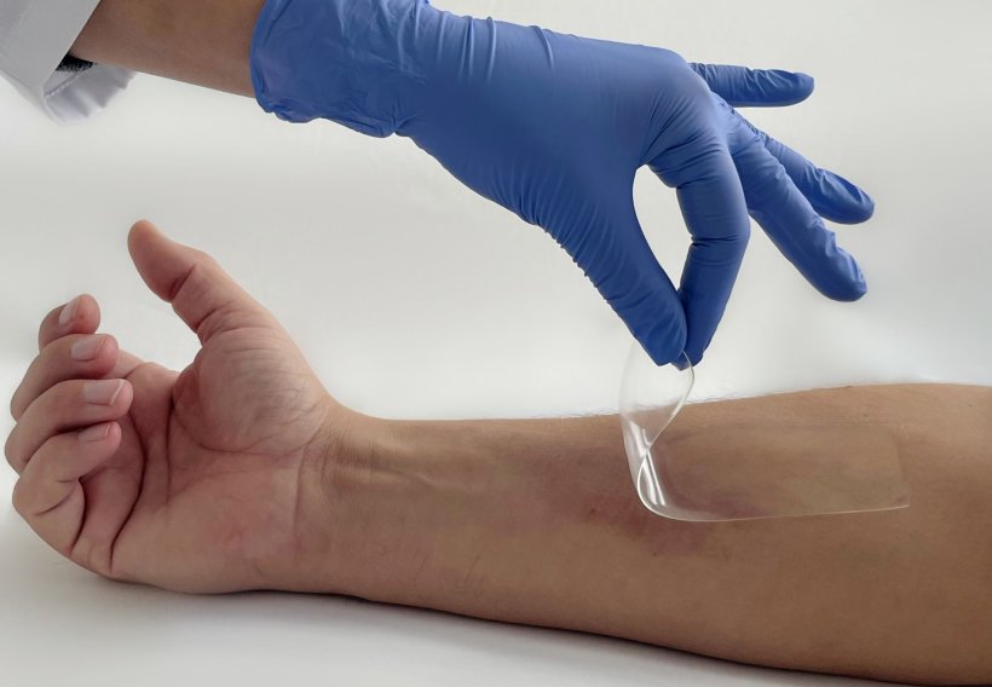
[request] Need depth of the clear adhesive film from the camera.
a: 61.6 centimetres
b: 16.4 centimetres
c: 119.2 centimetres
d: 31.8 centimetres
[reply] a
